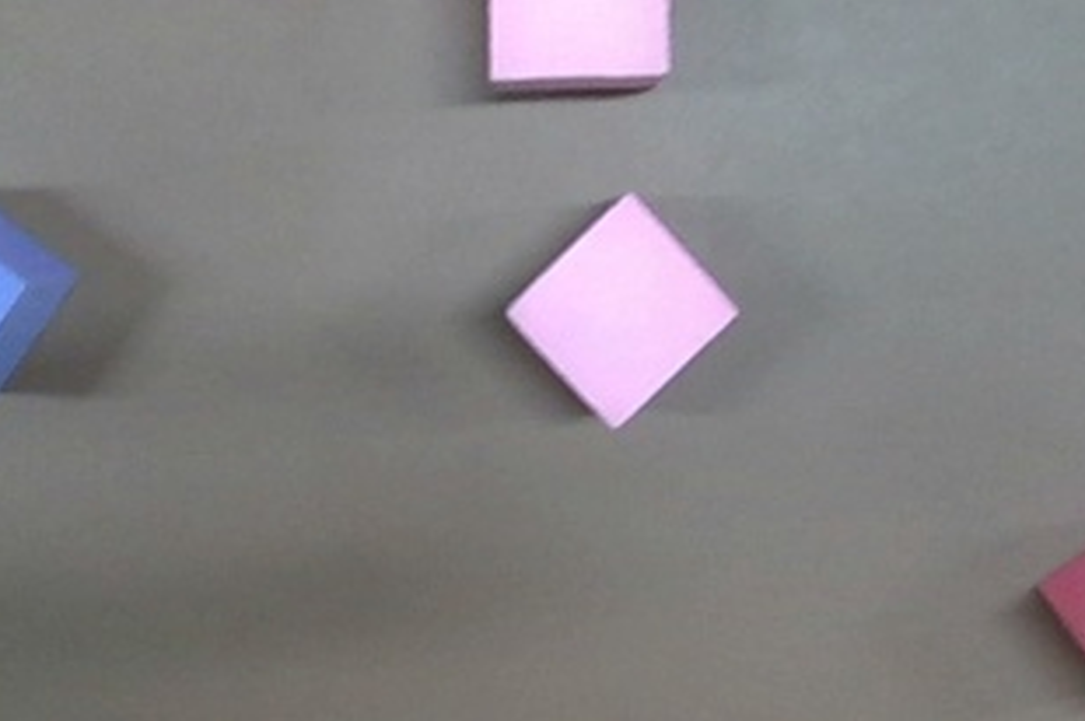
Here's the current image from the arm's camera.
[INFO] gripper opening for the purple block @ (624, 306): 0.063m
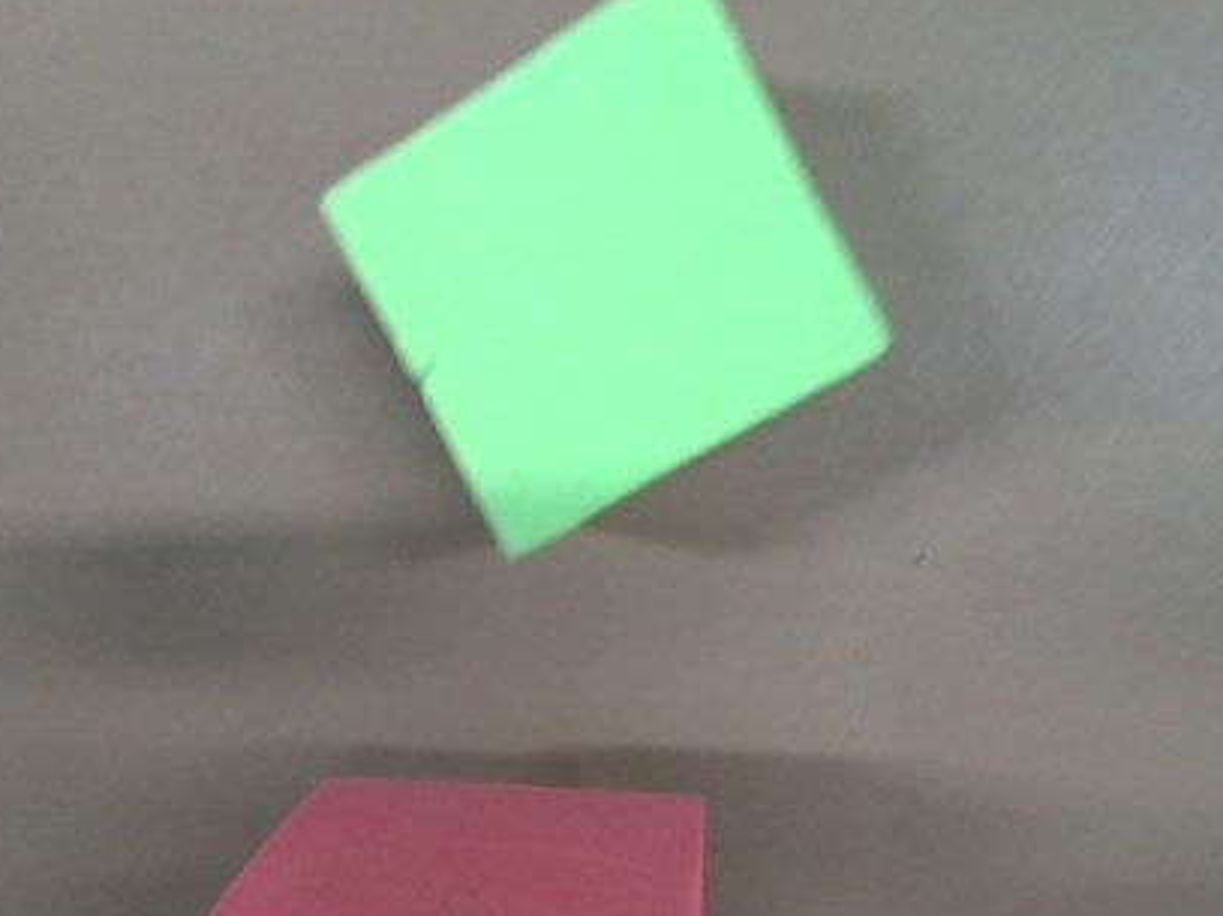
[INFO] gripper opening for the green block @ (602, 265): 0.060m
